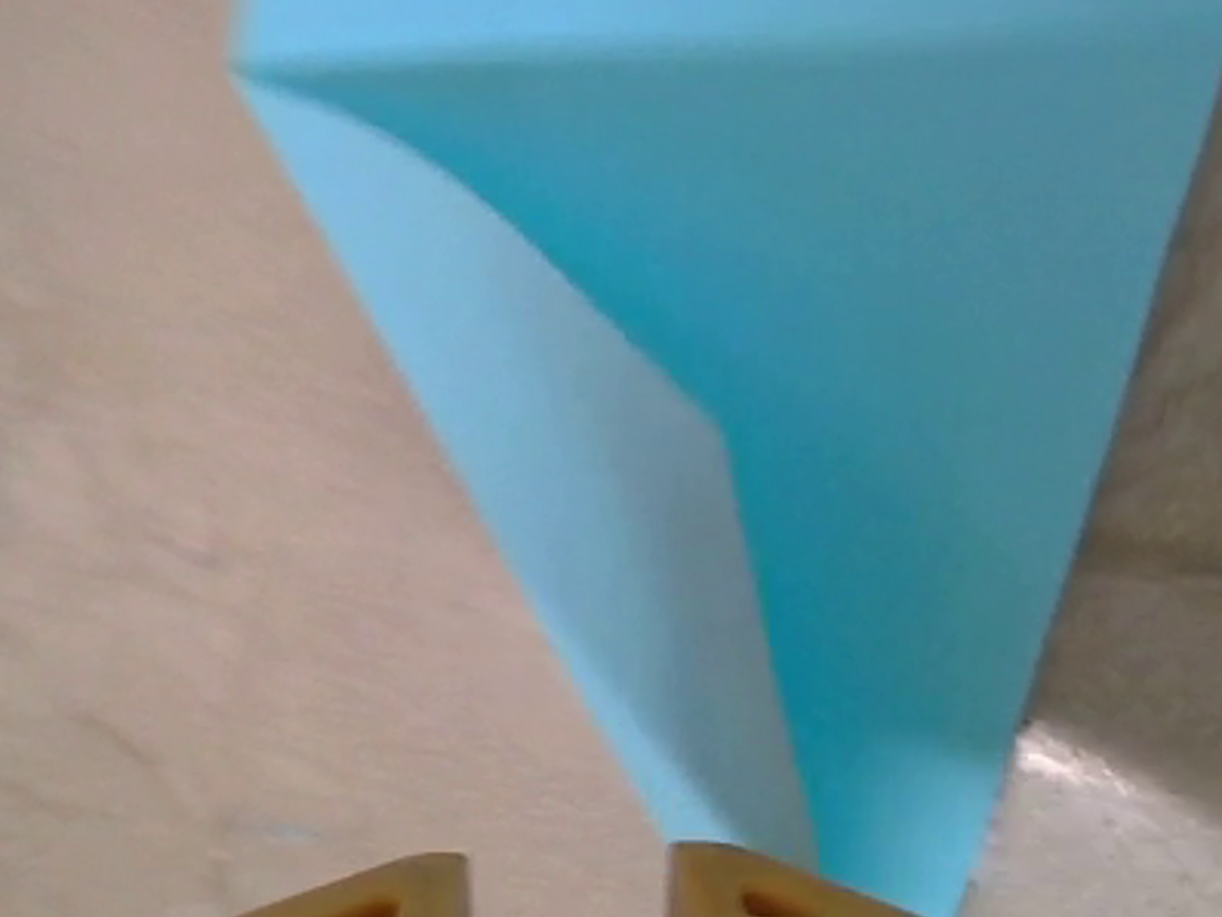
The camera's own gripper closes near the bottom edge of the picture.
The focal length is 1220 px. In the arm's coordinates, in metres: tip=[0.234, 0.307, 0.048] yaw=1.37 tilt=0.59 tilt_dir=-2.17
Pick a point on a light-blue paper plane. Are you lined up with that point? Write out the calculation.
Light-blue paper plane: pixel (734, 96)
Spot straight below the gripper: (760, 727)
Error right in the picture ≈ -0.003 m
Error up in the picture ≈ 0.062 m
Picture right, in the arm's axes = (cos(yaw), sin(yaw)) = (cos(1.37), sin(1.37)) = (0.199, 0.980)
Picture up, in the arm's axes = (-sin(yaw), cos(yaw)) = (-0.980, 0.199)
Move = error right × picture right + error up × picture up = -0.003 × (0.199, 0.980) + 0.062 × (-0.980, 0.199) = (-0.061, 0.009) m
Goal = tip + move = (0.234, 0.307) + (-0.061, 0.009) = (0.173, 0.316) m
Distance to move = √((-0.061)² + 0.009²) = 0.062 m
Lined up (within 0.02 m)? 0.062 ≥ 0.02, so no
